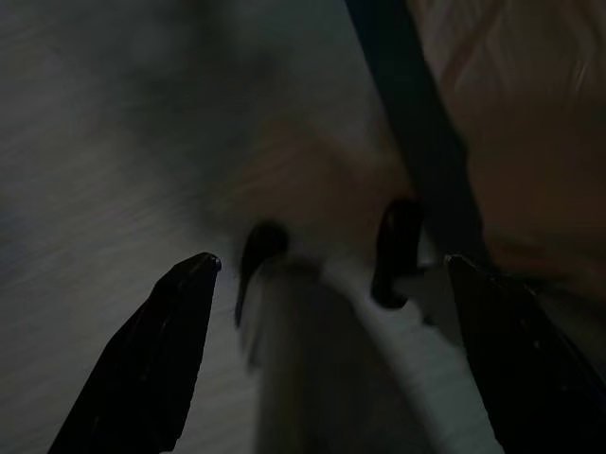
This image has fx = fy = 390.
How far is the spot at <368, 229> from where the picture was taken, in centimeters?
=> 60
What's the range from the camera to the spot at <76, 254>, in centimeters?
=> 57
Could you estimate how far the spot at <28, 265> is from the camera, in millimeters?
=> 552
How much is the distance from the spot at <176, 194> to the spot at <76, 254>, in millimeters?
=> 173
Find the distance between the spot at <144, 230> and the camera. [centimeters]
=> 57
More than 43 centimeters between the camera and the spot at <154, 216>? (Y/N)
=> Y
